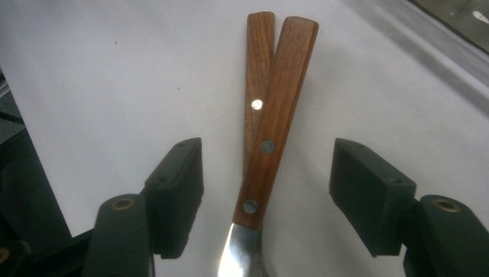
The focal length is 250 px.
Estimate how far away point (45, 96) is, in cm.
17.3
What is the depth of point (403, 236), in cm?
6.7
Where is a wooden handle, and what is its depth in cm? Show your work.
Location: (299, 28)
Opposite edges: (246, 225), (302, 18)
Size in pixels = sqrt((302 - 246)**2 + (225 - 18)**2) = 214 px
True size ~ 9.6 cm
Distance from the camera = focal length * true size / size in pixels = 250 * 9.6 / 214 = 11.2 cm
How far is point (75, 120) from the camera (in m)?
0.163
